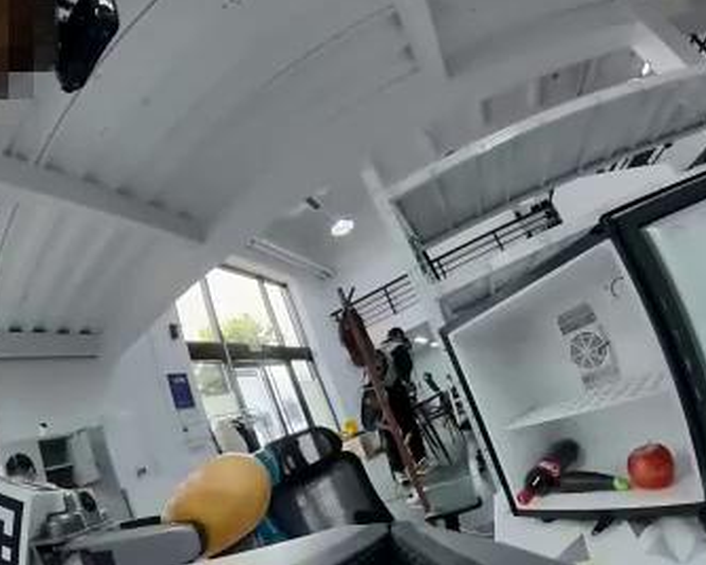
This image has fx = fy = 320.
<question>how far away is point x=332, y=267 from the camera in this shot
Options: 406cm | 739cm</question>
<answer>739cm</answer>
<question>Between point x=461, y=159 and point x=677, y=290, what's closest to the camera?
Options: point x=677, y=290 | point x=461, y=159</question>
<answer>point x=677, y=290</answer>
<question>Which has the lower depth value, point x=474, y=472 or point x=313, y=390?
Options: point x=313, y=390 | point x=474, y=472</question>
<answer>point x=474, y=472</answer>
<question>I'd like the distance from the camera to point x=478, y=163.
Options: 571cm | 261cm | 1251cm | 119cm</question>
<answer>119cm</answer>
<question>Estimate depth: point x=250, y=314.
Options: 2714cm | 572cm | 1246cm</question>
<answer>572cm</answer>
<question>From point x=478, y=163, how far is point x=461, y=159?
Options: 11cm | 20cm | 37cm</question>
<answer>11cm</answer>
